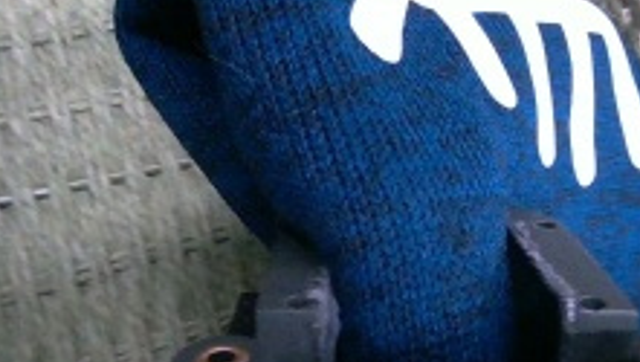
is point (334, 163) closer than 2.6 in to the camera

Nope

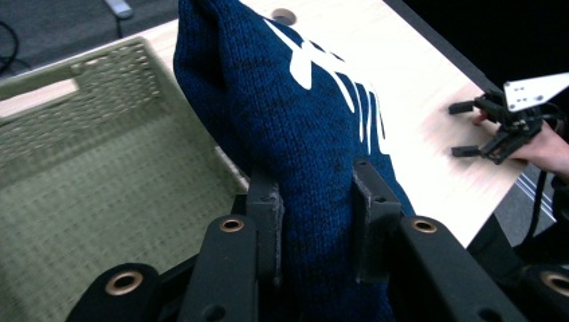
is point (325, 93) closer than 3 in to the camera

Nope

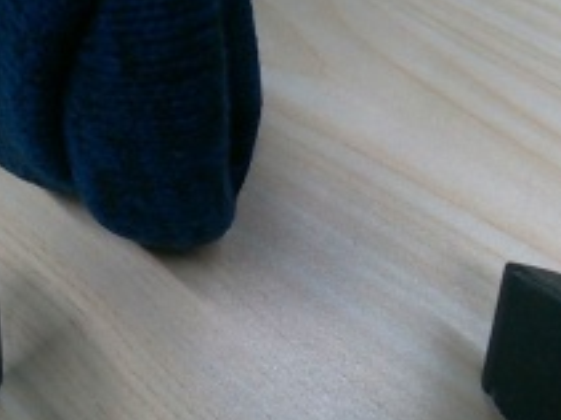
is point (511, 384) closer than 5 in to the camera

Yep

